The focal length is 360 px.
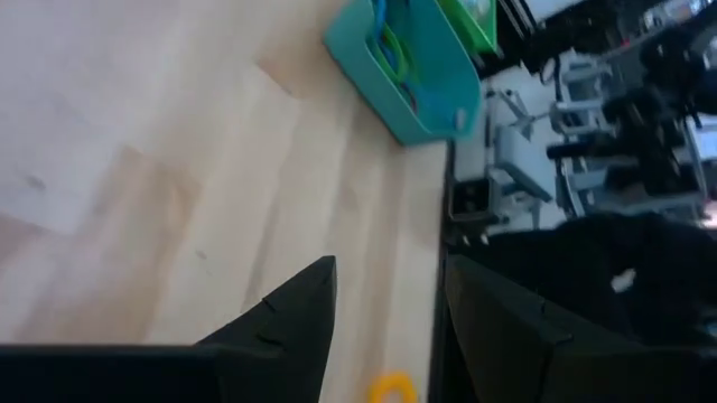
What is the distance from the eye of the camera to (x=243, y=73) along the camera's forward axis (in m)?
0.234

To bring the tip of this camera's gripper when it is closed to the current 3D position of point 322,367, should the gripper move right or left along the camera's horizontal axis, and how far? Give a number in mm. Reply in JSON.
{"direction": "left", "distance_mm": 19}

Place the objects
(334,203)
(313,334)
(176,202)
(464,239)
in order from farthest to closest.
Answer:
(464,239) > (334,203) > (176,202) > (313,334)

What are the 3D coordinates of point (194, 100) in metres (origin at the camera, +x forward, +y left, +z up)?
(0.206, 0.096, 0.060)

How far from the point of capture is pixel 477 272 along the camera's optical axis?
0.302 ft

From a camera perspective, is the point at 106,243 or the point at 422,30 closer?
the point at 106,243

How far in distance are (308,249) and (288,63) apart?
135mm

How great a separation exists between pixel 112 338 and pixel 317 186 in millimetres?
148

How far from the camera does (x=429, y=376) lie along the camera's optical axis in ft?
1.031

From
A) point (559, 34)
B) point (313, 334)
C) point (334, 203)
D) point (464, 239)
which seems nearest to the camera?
point (313, 334)

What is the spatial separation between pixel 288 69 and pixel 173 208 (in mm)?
132

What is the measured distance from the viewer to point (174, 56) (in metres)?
0.203

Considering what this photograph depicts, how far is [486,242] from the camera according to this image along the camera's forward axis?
35.6 centimetres

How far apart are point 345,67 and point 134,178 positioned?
184 millimetres

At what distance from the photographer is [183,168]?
0.195 metres

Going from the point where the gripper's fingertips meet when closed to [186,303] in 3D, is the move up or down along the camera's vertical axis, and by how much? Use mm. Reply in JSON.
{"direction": "down", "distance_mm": 31}

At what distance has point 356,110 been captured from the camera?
1.014ft

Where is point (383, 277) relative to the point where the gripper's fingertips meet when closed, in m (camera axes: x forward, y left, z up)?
(0.185, -0.008, -0.039)

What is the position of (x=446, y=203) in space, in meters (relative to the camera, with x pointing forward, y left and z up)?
(0.382, -0.089, 0.002)

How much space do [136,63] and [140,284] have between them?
114mm

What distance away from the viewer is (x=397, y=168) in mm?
333

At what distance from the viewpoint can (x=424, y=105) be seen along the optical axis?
366 millimetres

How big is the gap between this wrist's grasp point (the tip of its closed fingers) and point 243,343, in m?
0.060

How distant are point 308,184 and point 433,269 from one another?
0.518 feet

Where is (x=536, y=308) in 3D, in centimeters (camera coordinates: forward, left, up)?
(7.2, -3.5, -2.1)

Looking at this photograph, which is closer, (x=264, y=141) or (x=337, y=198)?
(x=264, y=141)

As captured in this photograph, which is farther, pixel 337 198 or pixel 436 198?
pixel 436 198
